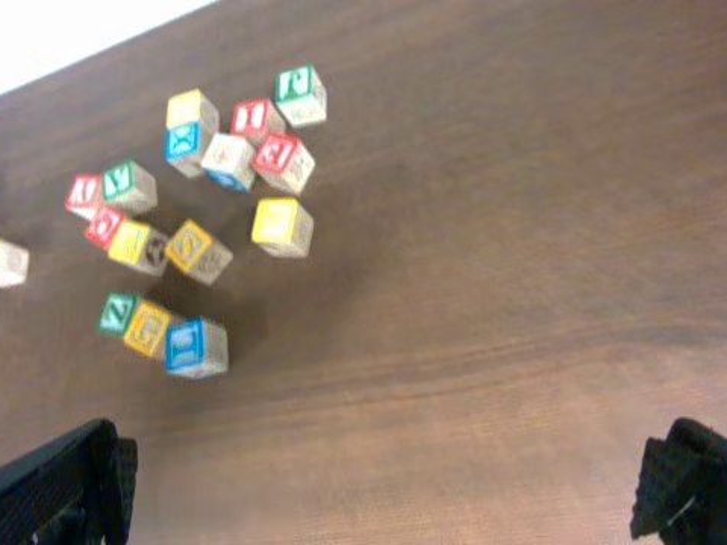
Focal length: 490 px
* **distance camera to the blue-faced cube at pixel (196, 339):** 33.0 cm.
* **end effector approach offset of the yellow cube at pixel (283, 220):** 25.1 cm.
* **the blue-faced cube at pixel (196, 339) left/right of gripper:** Left.
